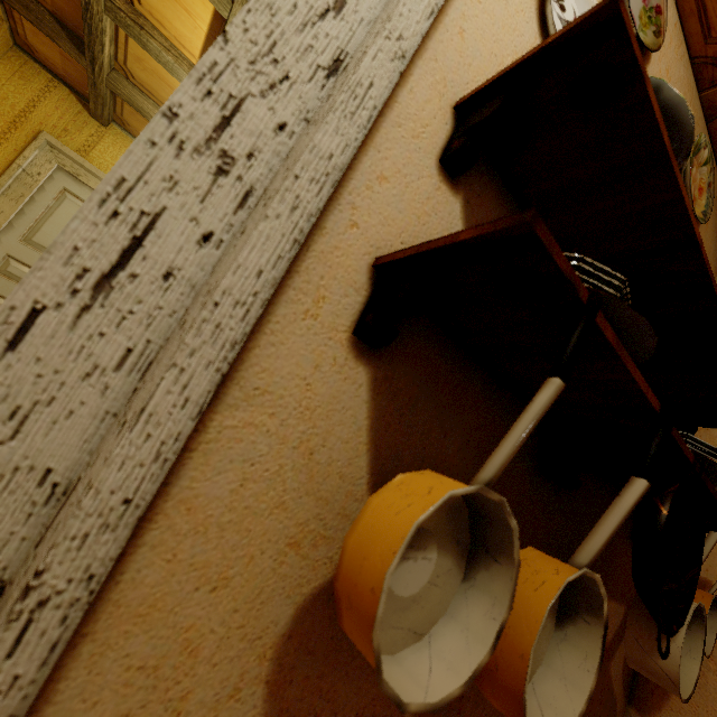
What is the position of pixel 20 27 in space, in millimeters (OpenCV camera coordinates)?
(-2998, -2938, 3182)

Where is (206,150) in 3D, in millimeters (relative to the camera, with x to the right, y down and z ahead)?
(-192, -263, 454)

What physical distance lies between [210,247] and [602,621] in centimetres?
91

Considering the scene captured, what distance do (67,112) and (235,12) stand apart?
109 inches

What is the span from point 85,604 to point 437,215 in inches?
29.9

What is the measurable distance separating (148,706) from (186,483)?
28 centimetres

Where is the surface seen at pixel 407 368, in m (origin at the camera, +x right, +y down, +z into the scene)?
(0.09, 0.02, 0.67)

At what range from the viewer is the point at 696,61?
1.53 meters

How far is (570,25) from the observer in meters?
0.54

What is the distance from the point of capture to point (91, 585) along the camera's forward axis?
0.36 m

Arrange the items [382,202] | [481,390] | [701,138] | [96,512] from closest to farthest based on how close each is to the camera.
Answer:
[96,512], [382,202], [481,390], [701,138]

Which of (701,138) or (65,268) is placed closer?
(65,268)

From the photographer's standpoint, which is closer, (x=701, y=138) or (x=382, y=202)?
(x=382, y=202)

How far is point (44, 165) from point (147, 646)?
15.7 ft

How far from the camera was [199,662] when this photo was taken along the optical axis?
48 cm

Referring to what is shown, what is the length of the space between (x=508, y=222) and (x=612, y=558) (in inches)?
55.2

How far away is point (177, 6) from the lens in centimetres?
234

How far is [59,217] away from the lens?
12.1 ft

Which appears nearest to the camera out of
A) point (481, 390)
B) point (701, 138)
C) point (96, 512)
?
point (96, 512)

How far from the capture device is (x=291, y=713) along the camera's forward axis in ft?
1.84

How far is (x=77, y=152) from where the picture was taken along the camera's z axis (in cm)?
370

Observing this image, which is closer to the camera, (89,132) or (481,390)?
(481,390)

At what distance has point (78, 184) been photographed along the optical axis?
3.75 meters
